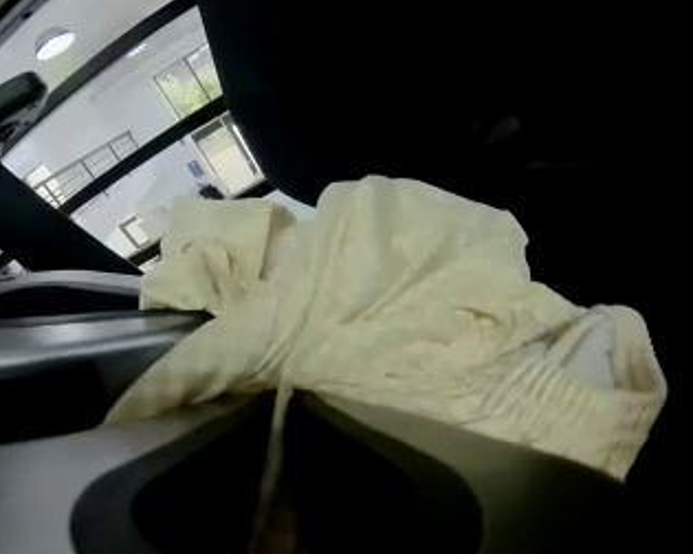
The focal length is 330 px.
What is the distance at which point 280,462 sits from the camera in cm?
10.6

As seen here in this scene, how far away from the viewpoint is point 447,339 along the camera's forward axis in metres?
0.124

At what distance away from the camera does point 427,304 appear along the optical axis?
4.91 inches

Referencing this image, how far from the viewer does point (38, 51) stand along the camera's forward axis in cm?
214.4

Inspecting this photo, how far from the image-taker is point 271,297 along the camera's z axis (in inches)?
4.56

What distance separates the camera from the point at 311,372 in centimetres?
11.1

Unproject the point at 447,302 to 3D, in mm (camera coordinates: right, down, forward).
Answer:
(38, 10, 125)

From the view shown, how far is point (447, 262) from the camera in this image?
0.421ft

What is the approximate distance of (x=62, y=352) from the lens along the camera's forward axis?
6.1 centimetres

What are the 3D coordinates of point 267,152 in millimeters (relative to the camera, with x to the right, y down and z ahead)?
(-76, -122, 303)

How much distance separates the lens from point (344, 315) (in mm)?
117

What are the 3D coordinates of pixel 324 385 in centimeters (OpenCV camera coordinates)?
(-0.7, 3.7, 11.1)
